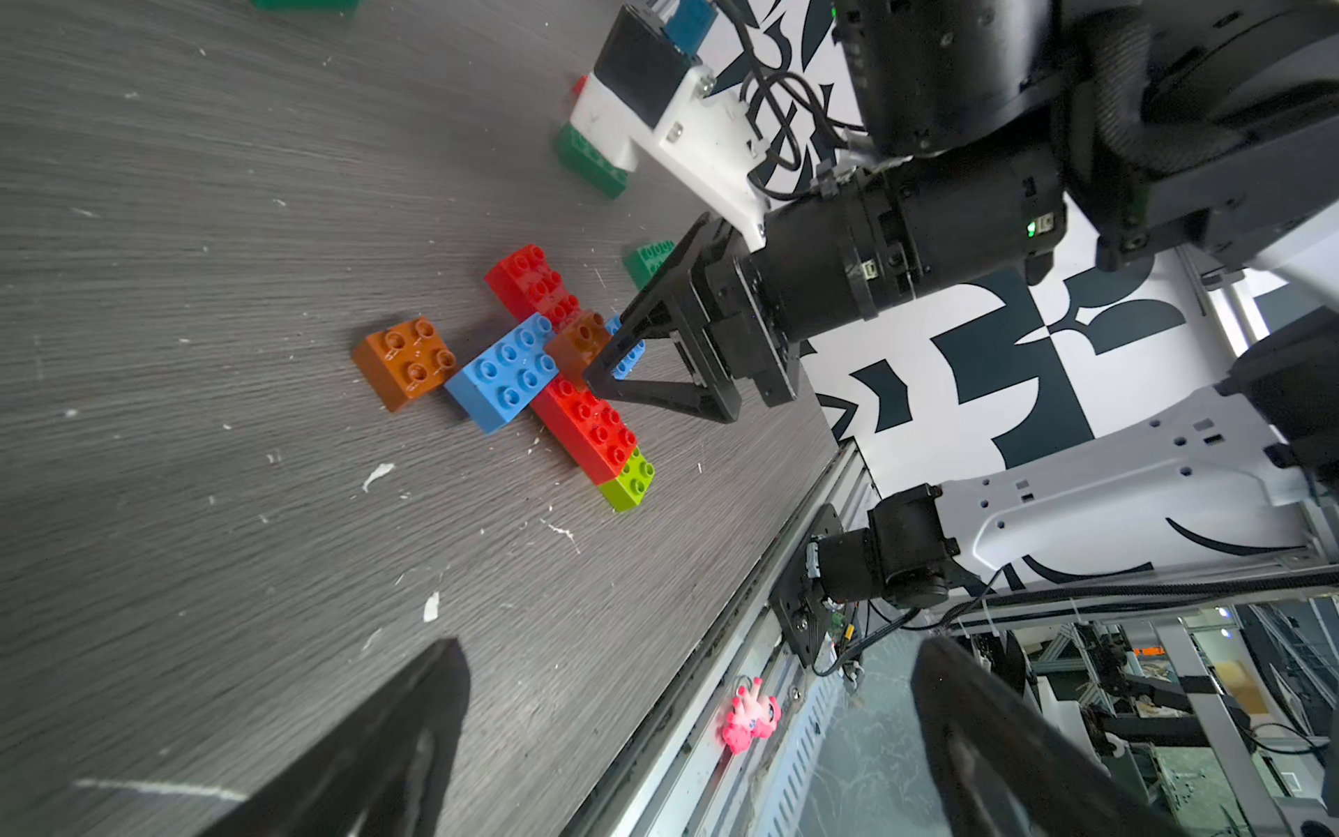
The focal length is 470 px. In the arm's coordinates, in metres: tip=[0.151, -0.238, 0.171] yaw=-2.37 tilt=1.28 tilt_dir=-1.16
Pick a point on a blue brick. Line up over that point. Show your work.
Blue brick: pixel (513, 370)
Going straight down, the gripper lands at: (366, 716)
Gap right in the image ≈ 0.003 m
Gap up in the image ≈ 0.141 m
Image right, in the arm's axes = (cos(yaw), sin(yaw)) = (cos(-2.37), sin(-2.37)) = (-0.717, -0.697)
Image up, in the arm's axes = (-sin(yaw), cos(yaw)) = (0.697, -0.717)
Move = gap right × image right + gap up × image up = 0.003 × (-0.717, -0.697) + 0.141 × (0.697, -0.717) = (0.096, -0.103) m
New position = tip + move = (0.151, -0.238) + (0.096, -0.103) = (0.247, -0.341) m
Length of the move = √(0.096² + (-0.103)²) = 0.141 m
Lined up already (within 0.02 m)? 0.141 ≥ 0.02, so no
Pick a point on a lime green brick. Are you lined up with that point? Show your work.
Lime green brick: pixel (625, 489)
Going straight down, the gripper lands at: (366, 716)
Gap right in the image ≈ 0.098 m
Gap up in the image ≈ 0.118 m
Image right, in the arm's axes = (cos(yaw), sin(yaw)) = (cos(-2.37), sin(-2.37)) = (-0.717, -0.697)
Image up, in the arm's axes = (-sin(yaw), cos(yaw)) = (0.697, -0.717)
Move = gap right × image right + gap up × image up = 0.098 × (-0.717, -0.697) + 0.118 × (0.697, -0.717) = (0.012, -0.153) m
New position = tip + move = (0.151, -0.238) + (0.012, -0.153) = (0.163, -0.391) m
Length of the move = √(0.012² + (-0.153)²) = 0.153 m
Lined up (within 0.02 m)? 0.153 ≥ 0.02, so no
